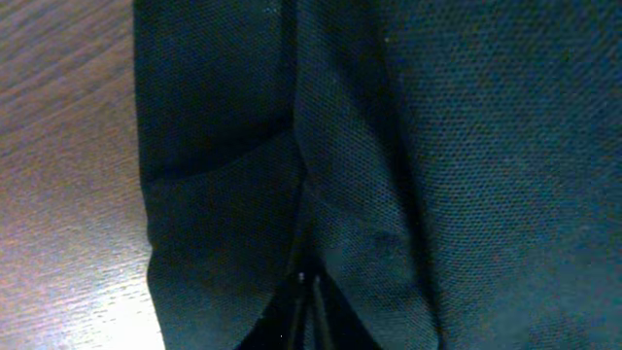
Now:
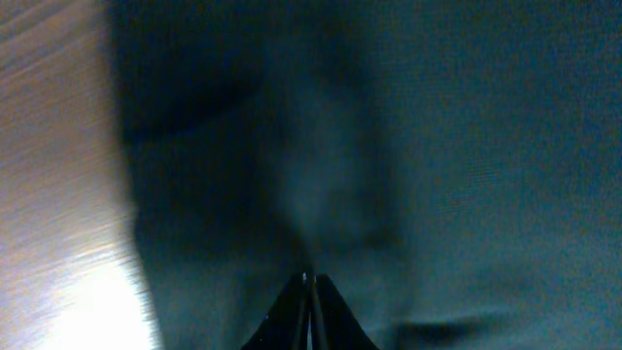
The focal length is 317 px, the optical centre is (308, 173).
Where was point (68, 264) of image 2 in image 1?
[88, 302]
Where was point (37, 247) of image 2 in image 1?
[59, 283]
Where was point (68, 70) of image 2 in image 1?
[99, 111]
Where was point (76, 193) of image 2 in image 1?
[99, 231]
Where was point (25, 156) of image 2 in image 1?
[54, 193]
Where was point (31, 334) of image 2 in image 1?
out of view
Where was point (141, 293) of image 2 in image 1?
[158, 334]
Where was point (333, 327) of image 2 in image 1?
on the gripper
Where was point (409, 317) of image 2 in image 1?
out of view
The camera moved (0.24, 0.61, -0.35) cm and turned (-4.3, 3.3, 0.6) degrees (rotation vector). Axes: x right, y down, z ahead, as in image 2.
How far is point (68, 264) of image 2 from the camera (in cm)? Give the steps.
Match in image 1: (88, 302)
Lens distortion: small
Corrected for the turn = (88, 302) rotated by (4.3, -3.3, -0.6) degrees = (68, 282)
Disparity in y = 282 - 264 = 18 px
Pixels from centre = 282 - 173 = 109 px
Depth = (focal length * move down - pixels from centre * move ahead) / disparity = (317 * 0.61 - 109 * (-0.35)) / 18 = (193.37 - (-38.15)) / 18 = 231.52 / 18 = 12.9 cm
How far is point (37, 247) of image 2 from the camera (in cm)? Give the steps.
Match in image 1: (59, 283)
Lens distortion: small
Corrected for the turn = (59, 283) rotated by (4.3, -3.3, -0.6) degrees = (36, 264)
Disparity in y = 264 - 247 = 17 px
Pixels from centre = 264 - 173 = 91 px
Depth = (focal length * move down - pixels from centre * move ahead) / disparity = (317 * 0.61 - 91 * (-0.35)) / 17 = (193.37 - (-31.85)) / 17 = 225.22 / 17 = 13.2 cm
